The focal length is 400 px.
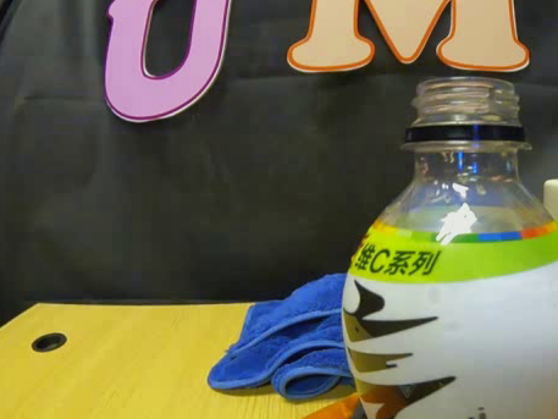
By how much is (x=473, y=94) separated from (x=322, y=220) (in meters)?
0.570

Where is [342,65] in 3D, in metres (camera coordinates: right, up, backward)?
(0.083, 0.263, -0.596)

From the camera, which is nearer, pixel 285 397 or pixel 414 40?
pixel 285 397

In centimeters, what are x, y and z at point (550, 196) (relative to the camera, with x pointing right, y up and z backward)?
(34.4, 2.4, -41.4)

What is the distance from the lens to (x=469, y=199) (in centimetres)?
8.0

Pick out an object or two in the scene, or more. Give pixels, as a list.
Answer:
- uncapped water bottle (464, 345)

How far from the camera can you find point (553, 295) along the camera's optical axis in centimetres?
6.4

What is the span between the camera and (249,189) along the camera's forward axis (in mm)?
667

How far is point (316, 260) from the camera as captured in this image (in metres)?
0.664

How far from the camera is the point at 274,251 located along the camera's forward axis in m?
0.677

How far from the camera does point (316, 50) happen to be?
60.2 cm

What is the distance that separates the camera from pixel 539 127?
545mm

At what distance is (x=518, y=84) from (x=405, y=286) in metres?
0.649

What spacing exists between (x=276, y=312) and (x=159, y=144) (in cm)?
45.8

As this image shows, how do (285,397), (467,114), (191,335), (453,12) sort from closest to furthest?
1. (467,114)
2. (285,397)
3. (191,335)
4. (453,12)

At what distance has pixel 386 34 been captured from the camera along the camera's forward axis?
0.572 metres

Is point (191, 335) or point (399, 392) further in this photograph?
point (191, 335)

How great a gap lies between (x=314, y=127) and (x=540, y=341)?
59.4cm
